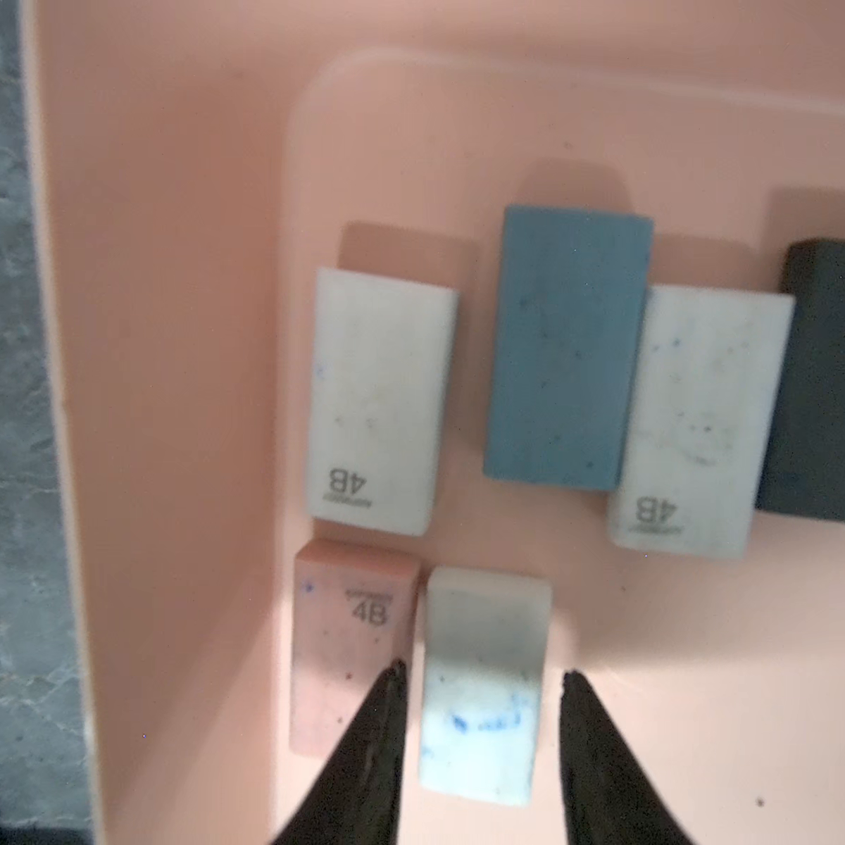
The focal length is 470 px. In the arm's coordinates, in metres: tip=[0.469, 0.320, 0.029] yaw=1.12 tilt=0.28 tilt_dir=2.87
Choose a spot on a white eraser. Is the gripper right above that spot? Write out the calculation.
White eraser: pixel (482, 703)
Where the gripper would land: (493, 686)
Gap right in the picture ≈ -0.002 m
Gap up in the picture ≈ -0.003 m
Picture right, in the arm's axes = (cos(yaw), sin(yaw)) = (cos(1.12), sin(1.12)) = (0.436, 0.900)
Picture up, in the arm's axes = (-sin(yaw), cos(yaw)) = (-0.900, 0.436)
Move = gap right × picture right + gap up × picture up = -0.002 × (0.436, 0.900) + (-0.003) × (-0.900, 0.436) = (0.002, -0.003) m
Goal = tip + move = (0.469, 0.320) + (0.002, -0.003) = (0.471, 0.317) m
Length of the move = √(0.002² + (-0.003)²) = 0.004 m
Lined up (within 0.02 m)? 0.004 < 0.02, so yes
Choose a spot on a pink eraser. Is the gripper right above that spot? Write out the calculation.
Pink eraser: pixel (351, 643)
Where the gripper would land: (493, 686)
Gap right in the picture ≈ -0.029 m
Gap up in the picture ≈ 0.007 m
Picture right, in the arm's axes = (cos(yaw), sin(yaw)) = (cos(1.12), sin(1.12)) = (0.436, 0.900)
Picture up, in the arm's axes = (-sin(yaw), cos(yaw)) = (-0.900, 0.436)
Move = gap right × picture right + gap up × picture up = -0.029 × (0.436, 0.900) + 0.007 × (-0.900, 0.436) = (-0.019, -0.023) m
Goal = tip + move = (0.469, 0.320) + (-0.019, -0.023) = (0.450, 0.297) m
Length of the move = √((-0.019)² + (-0.023)²) = 0.030 m
Lined up (within 0.02 m)? 0.030 ≥ 0.02, so no
